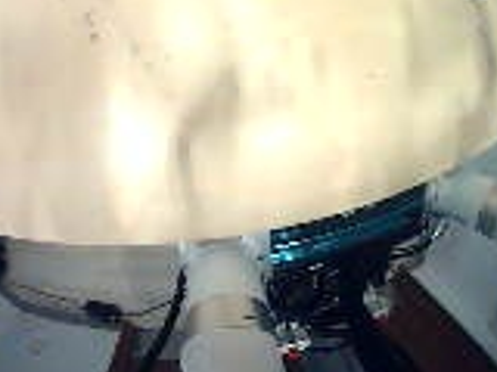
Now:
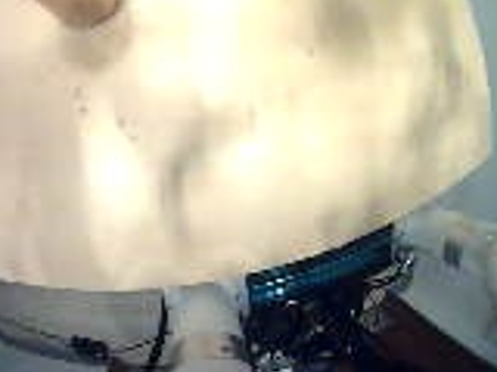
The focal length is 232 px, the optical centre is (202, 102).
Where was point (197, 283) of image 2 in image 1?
[221, 237]
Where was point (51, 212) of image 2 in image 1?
[58, 153]
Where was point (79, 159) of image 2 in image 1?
[89, 92]
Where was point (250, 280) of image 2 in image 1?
[274, 238]
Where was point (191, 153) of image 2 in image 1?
[213, 84]
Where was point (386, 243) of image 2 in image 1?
[416, 207]
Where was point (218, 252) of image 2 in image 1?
[243, 203]
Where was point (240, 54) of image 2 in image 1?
out of view
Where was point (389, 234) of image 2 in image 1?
[420, 196]
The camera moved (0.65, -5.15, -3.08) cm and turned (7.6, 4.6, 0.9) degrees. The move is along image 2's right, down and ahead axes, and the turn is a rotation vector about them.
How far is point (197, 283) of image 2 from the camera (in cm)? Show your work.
In image 1: (221, 237)
Lens distortion: too large to triangulate
Depth by eye: about 28.4 cm
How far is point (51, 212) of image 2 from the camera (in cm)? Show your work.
In image 1: (58, 153)
Lens distortion: too large to triangulate
Depth by eye: about 27.3 cm
